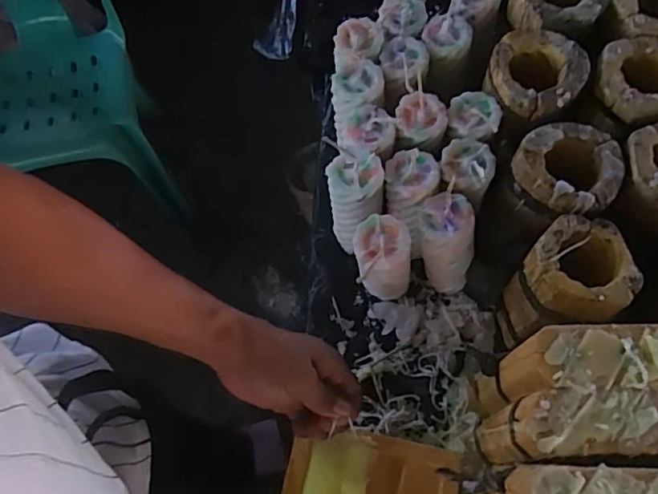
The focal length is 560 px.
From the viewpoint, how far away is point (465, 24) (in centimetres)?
60.7

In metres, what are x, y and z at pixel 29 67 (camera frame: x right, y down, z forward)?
(-0.729, -0.436, 1.365)

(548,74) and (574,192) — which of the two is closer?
(574,192)

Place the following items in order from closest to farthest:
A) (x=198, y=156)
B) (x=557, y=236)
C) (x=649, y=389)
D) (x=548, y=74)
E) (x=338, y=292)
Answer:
(x=649, y=389) < (x=557, y=236) < (x=548, y=74) < (x=338, y=292) < (x=198, y=156)

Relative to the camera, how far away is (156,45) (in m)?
1.709

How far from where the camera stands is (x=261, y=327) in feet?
1.498

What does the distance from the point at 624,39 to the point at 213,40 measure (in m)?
1.377

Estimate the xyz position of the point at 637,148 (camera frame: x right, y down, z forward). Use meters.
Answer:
(0.283, -0.090, 0.514)

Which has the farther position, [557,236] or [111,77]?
[111,77]

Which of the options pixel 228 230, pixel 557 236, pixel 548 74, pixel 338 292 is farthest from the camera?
pixel 228 230

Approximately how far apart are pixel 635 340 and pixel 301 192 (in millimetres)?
1005

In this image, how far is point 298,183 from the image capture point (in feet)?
4.412

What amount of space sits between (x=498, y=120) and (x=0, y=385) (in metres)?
0.475

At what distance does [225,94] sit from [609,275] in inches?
62.15

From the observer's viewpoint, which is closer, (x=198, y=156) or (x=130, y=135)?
(x=130, y=135)

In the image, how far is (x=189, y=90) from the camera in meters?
1.836

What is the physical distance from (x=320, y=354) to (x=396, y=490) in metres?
0.173

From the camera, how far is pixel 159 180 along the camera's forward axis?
131.5 centimetres

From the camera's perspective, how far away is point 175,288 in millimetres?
434

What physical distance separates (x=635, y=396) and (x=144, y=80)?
1742 mm

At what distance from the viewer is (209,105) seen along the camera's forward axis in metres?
1.863

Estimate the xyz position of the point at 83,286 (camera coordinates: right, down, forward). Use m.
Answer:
(-0.177, 0.029, 0.405)

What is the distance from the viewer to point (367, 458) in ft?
1.634
